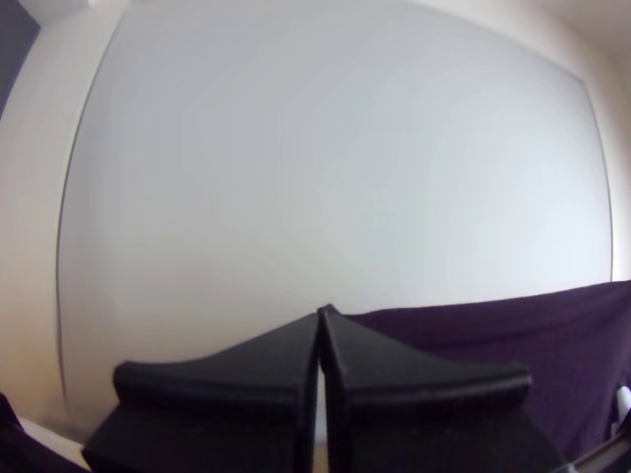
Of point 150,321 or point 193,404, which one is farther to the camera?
point 150,321

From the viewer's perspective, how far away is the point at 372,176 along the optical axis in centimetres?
67.8

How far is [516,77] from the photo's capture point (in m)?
0.753

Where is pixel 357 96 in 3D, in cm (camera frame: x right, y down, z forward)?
(10.2, -34.8, 69.2)

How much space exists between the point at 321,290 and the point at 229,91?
0.527 meters

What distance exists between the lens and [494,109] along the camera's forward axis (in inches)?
28.68

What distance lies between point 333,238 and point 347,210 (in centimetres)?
7.0

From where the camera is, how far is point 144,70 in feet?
2.135

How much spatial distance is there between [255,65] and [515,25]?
1.045m

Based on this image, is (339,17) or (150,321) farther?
(339,17)

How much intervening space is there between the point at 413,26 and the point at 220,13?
0.581m

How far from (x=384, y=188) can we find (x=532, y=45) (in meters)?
0.963

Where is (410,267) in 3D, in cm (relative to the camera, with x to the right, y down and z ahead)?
(21.8, 7.1, 66.8)

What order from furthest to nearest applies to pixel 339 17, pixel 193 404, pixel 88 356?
1. pixel 339 17
2. pixel 88 356
3. pixel 193 404

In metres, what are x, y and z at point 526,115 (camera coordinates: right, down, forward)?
(0.674, -0.395, 0.741)

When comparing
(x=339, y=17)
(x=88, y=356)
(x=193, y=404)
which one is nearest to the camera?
(x=193, y=404)

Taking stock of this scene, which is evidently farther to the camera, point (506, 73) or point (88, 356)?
point (506, 73)

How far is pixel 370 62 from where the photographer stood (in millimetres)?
704

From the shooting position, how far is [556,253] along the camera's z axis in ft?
2.335

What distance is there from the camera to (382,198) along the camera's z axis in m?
0.675

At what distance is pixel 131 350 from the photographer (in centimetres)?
59.6

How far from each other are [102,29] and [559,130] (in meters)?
1.611

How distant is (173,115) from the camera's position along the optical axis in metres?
0.650
